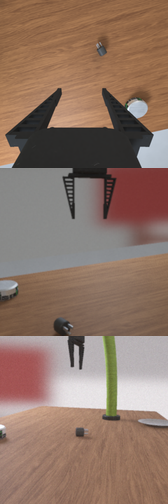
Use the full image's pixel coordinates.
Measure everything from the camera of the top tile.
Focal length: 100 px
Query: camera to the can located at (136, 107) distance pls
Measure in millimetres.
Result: 395 mm
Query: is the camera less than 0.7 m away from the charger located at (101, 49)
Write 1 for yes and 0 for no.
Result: 1
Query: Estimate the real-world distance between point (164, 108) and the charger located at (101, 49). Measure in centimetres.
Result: 39.4 cm
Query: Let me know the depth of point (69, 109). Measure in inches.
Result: 16.8 in
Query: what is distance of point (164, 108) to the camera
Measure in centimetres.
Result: 44.6 cm
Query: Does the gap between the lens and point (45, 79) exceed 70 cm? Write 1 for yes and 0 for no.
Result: 0
